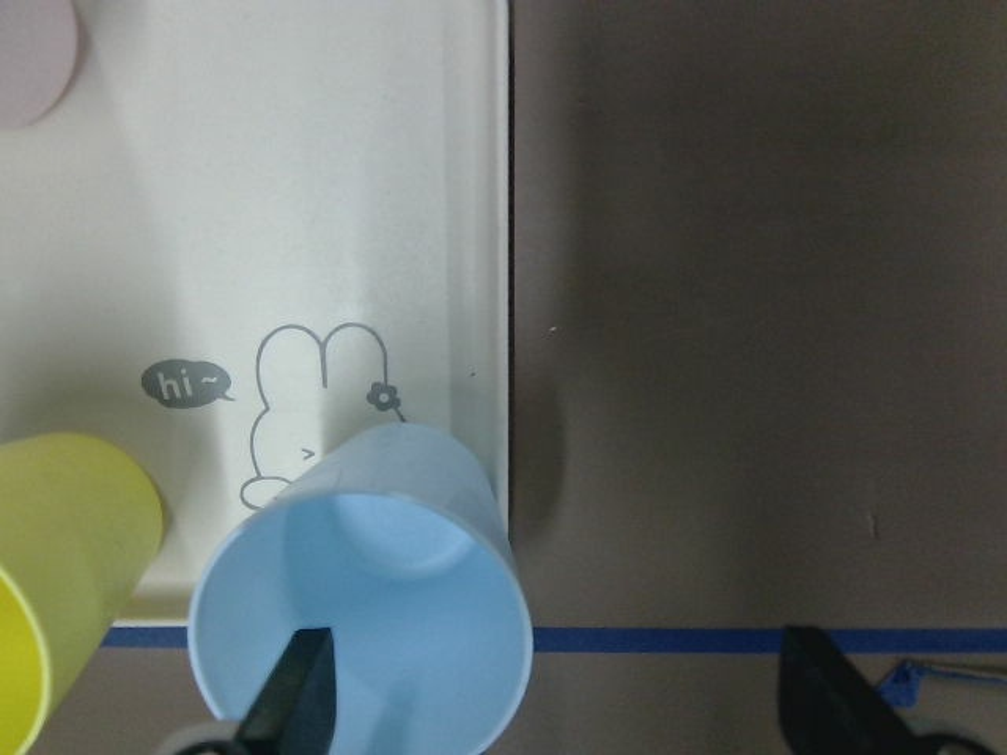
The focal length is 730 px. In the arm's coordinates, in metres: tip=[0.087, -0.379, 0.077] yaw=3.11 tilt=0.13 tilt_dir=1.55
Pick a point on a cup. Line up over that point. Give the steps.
Cup: at (383, 549)
Going straight down, the gripper lands at: (544, 496)
Error right in the picture ≈ -0.053 m
Error up in the picture ≈ -0.014 m
Picture right, in the arm's axes = (cos(yaw), sin(yaw)) = (cos(3.11), sin(3.11)) = (-1.000, 0.032)
Picture up, in the arm's axes = (-sin(yaw), cos(yaw)) = (-0.032, -1.000)
Move = error right * picture right + error up * picture up = -0.053 * (-1.000, 0.032) + (-0.014) * (-0.032, -1.000) = (0.053, 0.012) m
Target = tip + move = (0.087, -0.379) + (0.053, 0.012) = (0.140, -0.367) m
Length of the move = sqrt(0.053^2 + 0.012^2) = 0.054 m
Lined up to begin with (within 0.02 m)? 0.054 >= 0.02, so no
